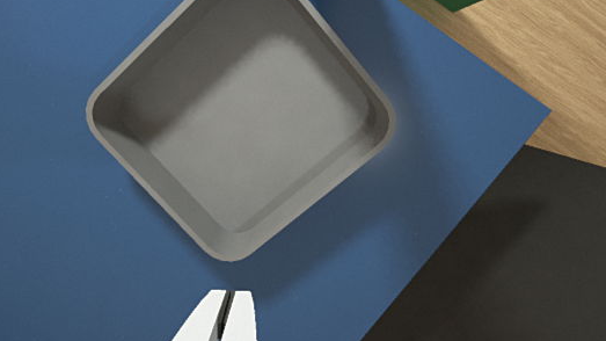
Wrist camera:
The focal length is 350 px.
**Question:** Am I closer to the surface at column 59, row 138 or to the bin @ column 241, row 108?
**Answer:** bin @ column 241, row 108

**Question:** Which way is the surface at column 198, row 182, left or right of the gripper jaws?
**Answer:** left

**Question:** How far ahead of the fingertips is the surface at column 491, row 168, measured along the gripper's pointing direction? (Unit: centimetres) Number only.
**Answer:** 29.4

